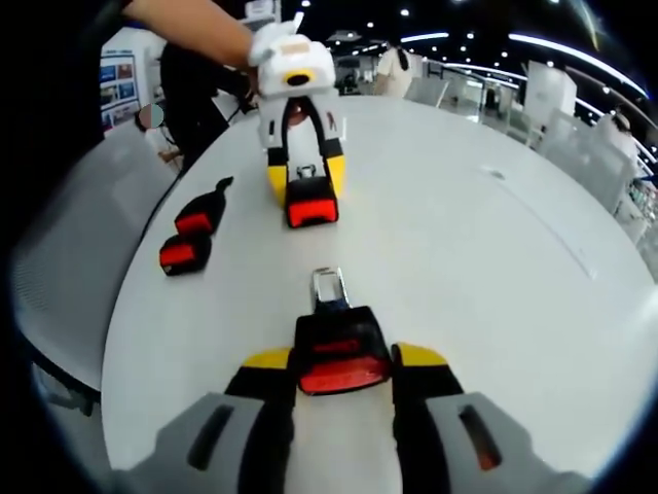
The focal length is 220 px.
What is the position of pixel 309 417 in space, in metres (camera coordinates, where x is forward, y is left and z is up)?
(0.096, 0.015, -0.093)

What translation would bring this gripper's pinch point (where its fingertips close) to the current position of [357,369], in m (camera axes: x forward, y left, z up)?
(-0.031, -0.006, 0.004)

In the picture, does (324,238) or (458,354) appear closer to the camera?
(458,354)

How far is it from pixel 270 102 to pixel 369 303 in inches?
8.41

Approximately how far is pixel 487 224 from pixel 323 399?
240 millimetres

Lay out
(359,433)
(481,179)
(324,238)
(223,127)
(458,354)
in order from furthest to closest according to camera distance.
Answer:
(223,127), (481,179), (324,238), (458,354), (359,433)

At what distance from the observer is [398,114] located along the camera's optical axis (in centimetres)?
67.3

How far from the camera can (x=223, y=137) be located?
1.997 feet

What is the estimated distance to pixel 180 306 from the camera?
149 mm

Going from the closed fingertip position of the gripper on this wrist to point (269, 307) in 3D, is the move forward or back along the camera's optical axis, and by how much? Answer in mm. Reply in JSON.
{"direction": "forward", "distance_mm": 24}

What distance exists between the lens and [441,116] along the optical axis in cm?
73.0

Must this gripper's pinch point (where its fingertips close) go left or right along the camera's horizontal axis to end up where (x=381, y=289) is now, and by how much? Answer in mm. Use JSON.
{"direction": "right", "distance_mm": 29}

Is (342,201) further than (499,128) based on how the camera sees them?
No

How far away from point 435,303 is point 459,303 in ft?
0.066

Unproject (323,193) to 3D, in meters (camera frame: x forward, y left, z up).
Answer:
(0.194, 0.012, 0.054)

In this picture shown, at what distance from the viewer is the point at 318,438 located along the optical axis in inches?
3.39

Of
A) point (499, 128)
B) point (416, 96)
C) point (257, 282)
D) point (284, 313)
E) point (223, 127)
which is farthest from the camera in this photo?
point (499, 128)

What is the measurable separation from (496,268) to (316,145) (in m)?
0.384

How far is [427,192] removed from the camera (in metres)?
0.254

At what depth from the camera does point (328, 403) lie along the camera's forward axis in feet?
0.333

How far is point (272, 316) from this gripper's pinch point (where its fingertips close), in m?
0.055

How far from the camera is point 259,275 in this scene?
0.171 metres

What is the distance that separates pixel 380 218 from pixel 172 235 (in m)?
0.258

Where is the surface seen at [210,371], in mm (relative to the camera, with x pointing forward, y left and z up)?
(112, 85, -80)

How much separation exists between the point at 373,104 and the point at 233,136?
2.343 ft

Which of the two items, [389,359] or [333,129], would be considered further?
[333,129]

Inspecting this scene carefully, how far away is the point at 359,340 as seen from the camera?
4.11 inches
